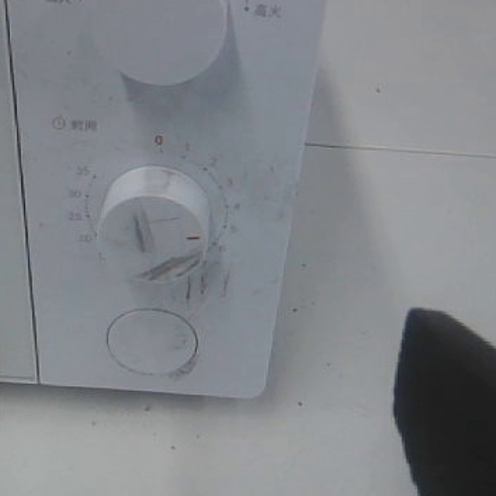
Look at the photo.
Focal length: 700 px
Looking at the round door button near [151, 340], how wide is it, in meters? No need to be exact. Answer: 0.04 m
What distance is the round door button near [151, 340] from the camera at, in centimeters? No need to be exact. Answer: 28 cm
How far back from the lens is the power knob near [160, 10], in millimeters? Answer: 188 mm
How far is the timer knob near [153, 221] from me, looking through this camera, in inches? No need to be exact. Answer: 9 in
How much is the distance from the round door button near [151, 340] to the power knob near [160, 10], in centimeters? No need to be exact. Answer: 14 cm
